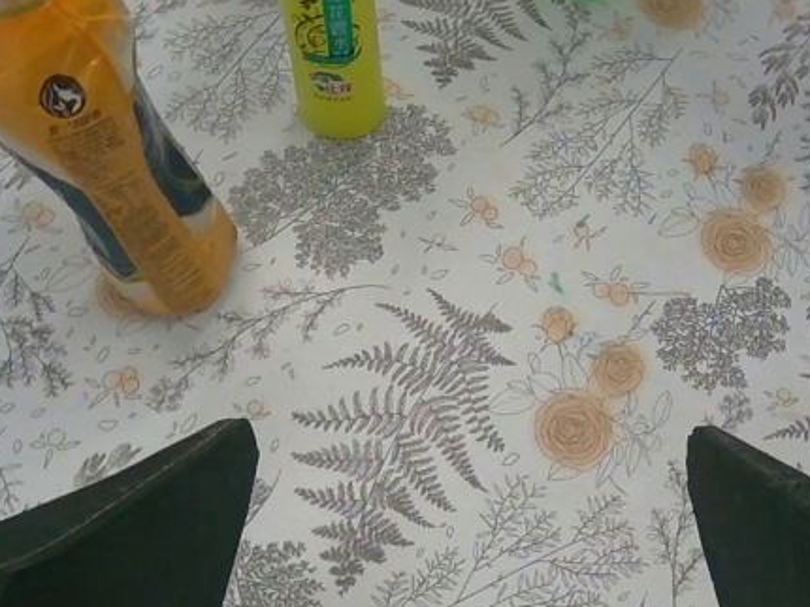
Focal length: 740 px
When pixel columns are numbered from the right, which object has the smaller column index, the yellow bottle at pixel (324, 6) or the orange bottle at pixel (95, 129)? The yellow bottle
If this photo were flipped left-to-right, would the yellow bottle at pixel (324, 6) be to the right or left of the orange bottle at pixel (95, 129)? Left
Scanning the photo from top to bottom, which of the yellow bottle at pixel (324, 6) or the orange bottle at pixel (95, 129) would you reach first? The yellow bottle
